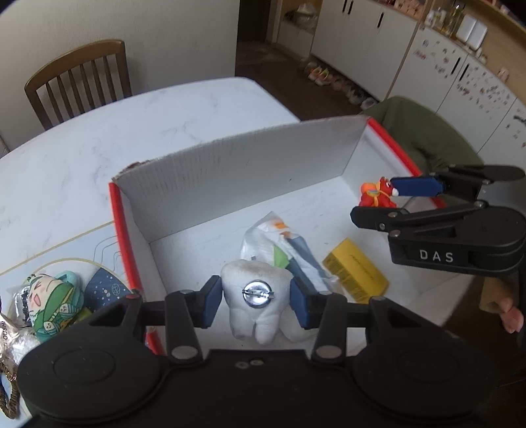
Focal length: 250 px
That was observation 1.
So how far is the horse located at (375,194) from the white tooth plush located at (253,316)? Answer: Best guess: 14.1cm.
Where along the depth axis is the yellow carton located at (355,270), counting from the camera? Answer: About 22.8cm from the camera.
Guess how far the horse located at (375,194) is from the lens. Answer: That's 19.4cm.
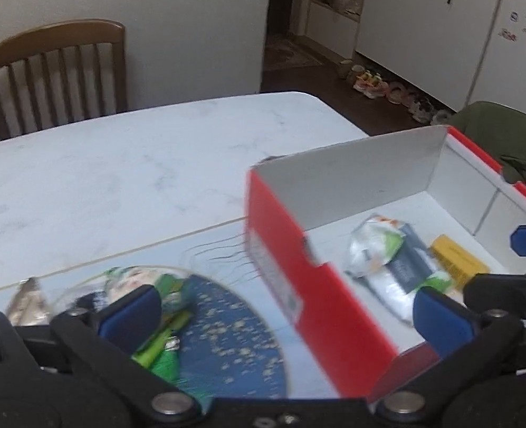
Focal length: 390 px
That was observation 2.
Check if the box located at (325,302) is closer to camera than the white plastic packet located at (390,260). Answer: yes
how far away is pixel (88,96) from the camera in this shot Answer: Somewhere near 109.5cm.
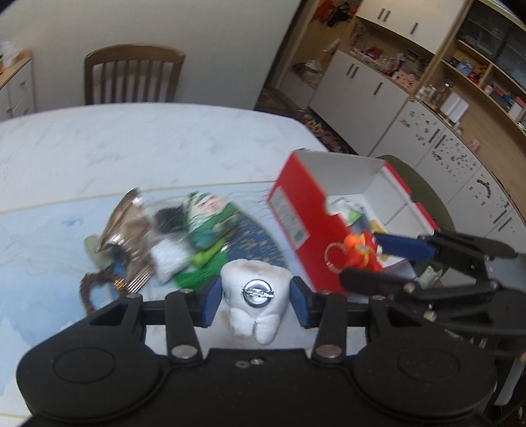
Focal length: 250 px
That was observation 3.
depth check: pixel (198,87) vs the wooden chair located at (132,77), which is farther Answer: It's pixel (198,87).
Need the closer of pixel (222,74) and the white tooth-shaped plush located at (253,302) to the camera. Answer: The white tooth-shaped plush located at (253,302), it seems.
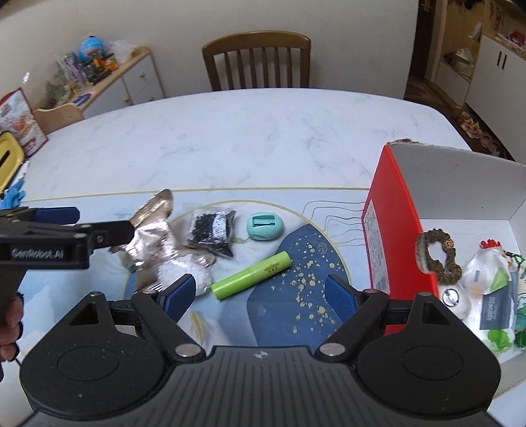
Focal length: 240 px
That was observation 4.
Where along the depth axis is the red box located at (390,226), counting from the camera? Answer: The depth is 17.9cm.
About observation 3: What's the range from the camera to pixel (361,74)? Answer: That's 185.4cm.
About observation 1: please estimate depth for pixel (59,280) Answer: Maybe 17.5cm.
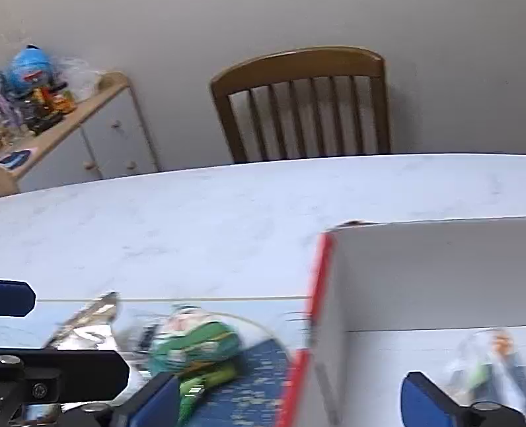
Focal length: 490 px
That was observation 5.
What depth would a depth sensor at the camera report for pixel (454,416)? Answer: I'd say 8.9cm.
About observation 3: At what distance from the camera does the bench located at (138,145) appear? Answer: 39.9cm from the camera.
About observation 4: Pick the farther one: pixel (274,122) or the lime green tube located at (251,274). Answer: Pixel (274,122) is farther.
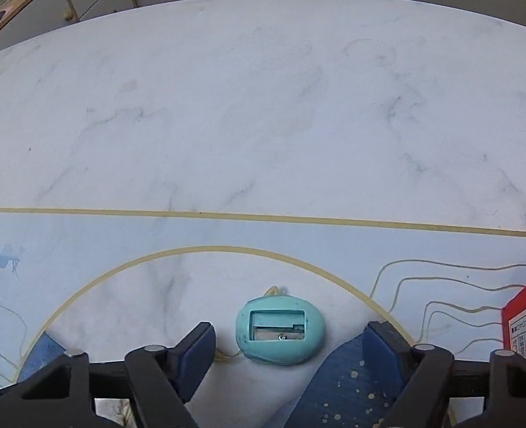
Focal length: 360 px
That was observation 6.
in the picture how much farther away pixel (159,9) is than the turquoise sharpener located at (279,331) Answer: 23.3cm more distance.
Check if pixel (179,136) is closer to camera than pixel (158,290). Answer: no
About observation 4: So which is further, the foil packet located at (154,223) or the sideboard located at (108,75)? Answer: The sideboard is farther.
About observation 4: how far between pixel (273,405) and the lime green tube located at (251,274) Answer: Close to 18.7cm.
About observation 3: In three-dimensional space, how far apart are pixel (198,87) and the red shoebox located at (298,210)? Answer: ~111.6cm
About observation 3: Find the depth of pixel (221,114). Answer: Estimated at 55.9cm.
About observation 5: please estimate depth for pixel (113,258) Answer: 61.6cm from the camera.
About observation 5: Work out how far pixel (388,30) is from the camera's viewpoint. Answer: Approximately 120.5cm.
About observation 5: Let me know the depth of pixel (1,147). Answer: It's roughly 116.2cm from the lens.
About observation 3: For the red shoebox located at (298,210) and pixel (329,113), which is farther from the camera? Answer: Pixel (329,113) is further.
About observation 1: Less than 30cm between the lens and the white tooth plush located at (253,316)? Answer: yes
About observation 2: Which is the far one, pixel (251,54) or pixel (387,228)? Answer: It would be pixel (251,54).
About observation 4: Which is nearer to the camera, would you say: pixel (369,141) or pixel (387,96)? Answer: Closer: pixel (369,141)
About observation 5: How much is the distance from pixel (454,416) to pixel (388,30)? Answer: Roughly 126.5cm in a straight line.
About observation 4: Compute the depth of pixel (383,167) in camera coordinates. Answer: Estimated at 19.1cm.
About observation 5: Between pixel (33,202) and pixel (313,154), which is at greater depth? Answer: Looks like pixel (313,154).
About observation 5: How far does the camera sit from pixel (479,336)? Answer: Its depth is about 31.8cm.
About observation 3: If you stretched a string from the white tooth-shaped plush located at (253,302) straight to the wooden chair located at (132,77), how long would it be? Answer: 114.3cm or so.
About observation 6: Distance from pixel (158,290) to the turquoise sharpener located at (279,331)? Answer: Estimated: 7.3cm.
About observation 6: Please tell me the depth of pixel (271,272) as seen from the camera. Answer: Roughly 18.2cm.
